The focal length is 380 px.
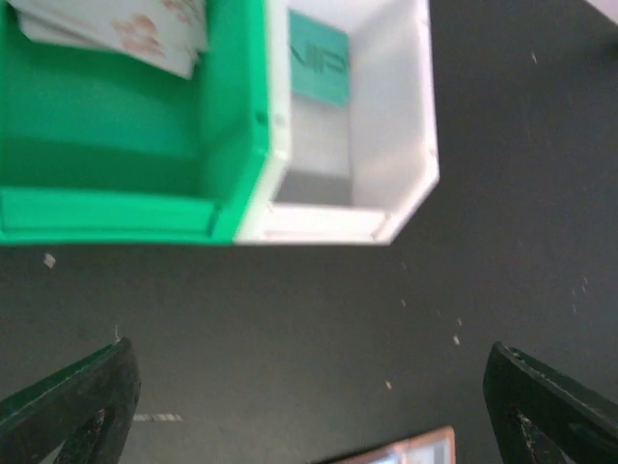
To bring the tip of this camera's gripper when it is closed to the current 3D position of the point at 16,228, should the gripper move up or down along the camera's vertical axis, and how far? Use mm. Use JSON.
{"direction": "up", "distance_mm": 36}

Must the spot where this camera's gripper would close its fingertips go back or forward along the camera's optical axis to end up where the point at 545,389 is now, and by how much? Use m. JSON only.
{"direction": "back", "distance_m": 0.025}

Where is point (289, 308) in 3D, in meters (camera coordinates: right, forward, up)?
(-0.015, 0.267, -0.052)

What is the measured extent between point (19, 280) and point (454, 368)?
34.4 cm

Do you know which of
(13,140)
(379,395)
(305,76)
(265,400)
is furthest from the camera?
(379,395)

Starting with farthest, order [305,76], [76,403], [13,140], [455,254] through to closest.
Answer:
[455,254], [305,76], [13,140], [76,403]

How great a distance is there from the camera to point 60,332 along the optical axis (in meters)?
0.194

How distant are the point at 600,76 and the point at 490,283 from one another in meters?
0.456

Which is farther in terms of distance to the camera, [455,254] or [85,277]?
[455,254]

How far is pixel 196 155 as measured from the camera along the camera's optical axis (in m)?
0.236

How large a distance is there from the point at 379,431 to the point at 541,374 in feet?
0.860

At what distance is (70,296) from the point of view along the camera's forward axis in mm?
198

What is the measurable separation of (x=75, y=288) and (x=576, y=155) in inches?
24.53

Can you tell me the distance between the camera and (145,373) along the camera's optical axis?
0.214m

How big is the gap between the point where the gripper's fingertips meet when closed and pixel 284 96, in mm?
135

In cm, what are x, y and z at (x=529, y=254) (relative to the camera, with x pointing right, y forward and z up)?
(25.9, 44.5, -2.3)

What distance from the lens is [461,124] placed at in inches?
15.45

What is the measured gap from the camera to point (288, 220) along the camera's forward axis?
0.745 feet

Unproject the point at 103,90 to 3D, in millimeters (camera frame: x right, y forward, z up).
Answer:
(-116, 210, 81)

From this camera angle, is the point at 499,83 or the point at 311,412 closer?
the point at 311,412

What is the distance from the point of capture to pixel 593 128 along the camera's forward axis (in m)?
0.571

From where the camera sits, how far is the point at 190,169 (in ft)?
0.767

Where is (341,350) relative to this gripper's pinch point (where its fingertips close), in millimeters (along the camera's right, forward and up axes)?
(23, 192, -54)

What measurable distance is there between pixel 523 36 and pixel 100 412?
0.589m

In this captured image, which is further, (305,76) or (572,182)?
(572,182)

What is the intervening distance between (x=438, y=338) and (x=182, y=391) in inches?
9.07

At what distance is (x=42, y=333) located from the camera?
7.48 inches
